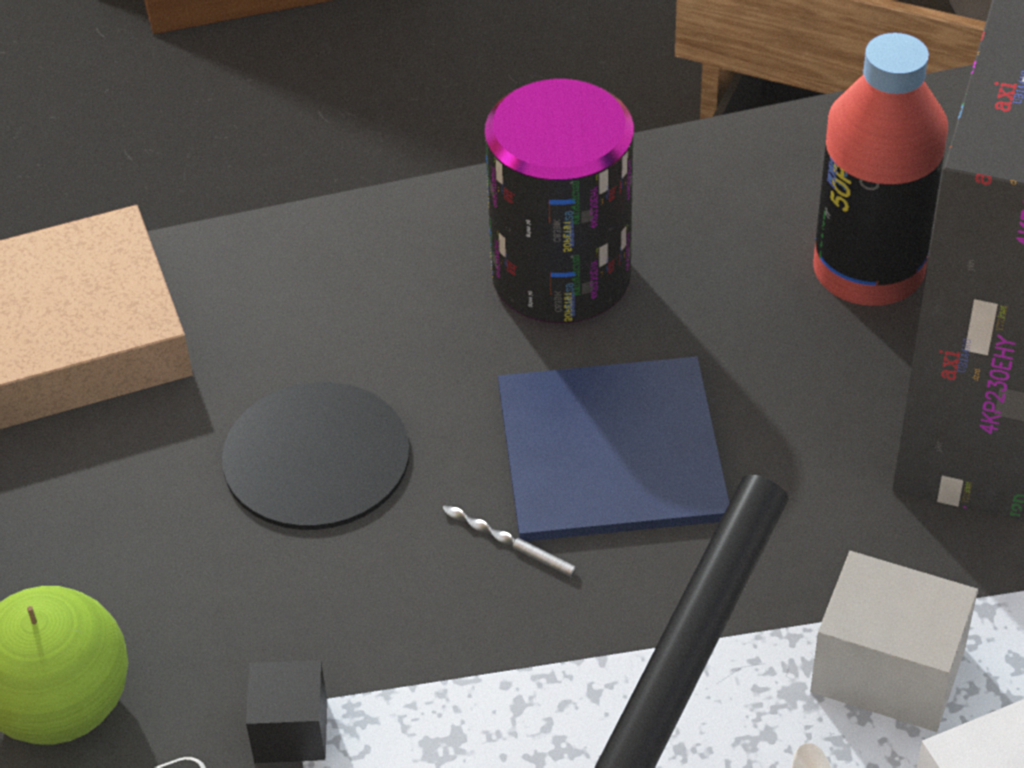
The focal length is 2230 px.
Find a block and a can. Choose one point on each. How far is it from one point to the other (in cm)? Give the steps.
Block: pixel (892, 640), depth ≈ 97.1 cm
Can: pixel (560, 199), depth ≈ 109.6 cm
Offset in the image plane ≈ 24.7 cm
Depth offset = 109.6 - 97.1 = 12.5 cm
Straight-line distance = √(offset in the image plane² + depth offset²) = √(24.7² + 12.5²) = 27.7 cm
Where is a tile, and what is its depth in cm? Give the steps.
Location: (611, 449)
Edge pixels: (508, 458), (714, 438)
Apparent span = √((714 - 508)² + (458 - 438)²) = 207 px
Actual span ≈ 10.2 cm
Depth = focal length × actual span / apparent span = 2230 × 10.2 / 207 = 109.9 cm
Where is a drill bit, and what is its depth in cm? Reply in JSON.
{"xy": [514, 543], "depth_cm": 106.5}
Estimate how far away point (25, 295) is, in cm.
114.7
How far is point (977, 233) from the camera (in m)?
0.947
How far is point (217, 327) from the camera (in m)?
1.172
